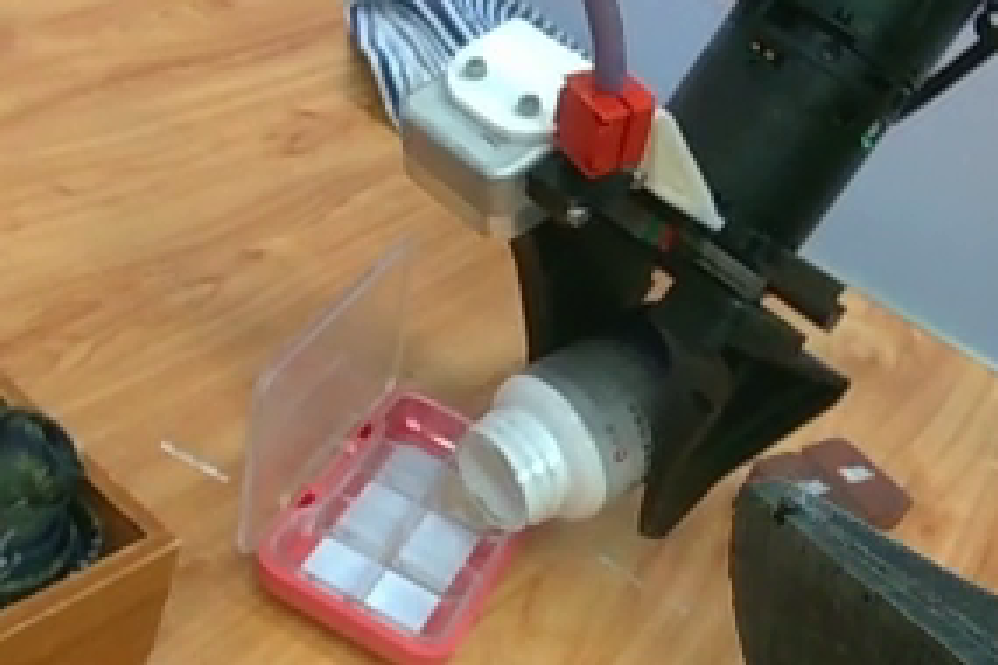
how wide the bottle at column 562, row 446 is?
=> roughly 6.0 centimetres
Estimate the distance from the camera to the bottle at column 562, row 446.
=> roughly 41.5 centimetres
